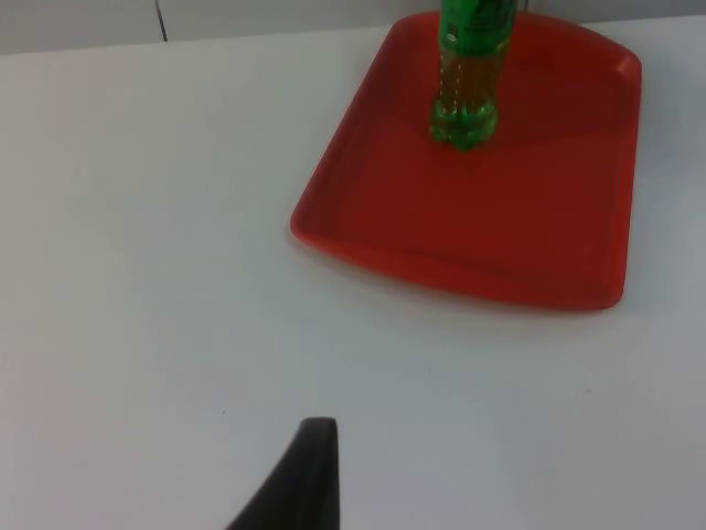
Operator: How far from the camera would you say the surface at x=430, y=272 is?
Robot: 490 millimetres
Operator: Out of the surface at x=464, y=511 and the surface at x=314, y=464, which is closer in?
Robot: the surface at x=314, y=464
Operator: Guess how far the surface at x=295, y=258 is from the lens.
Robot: 528 millimetres
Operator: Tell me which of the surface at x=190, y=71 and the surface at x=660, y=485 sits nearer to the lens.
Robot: the surface at x=660, y=485
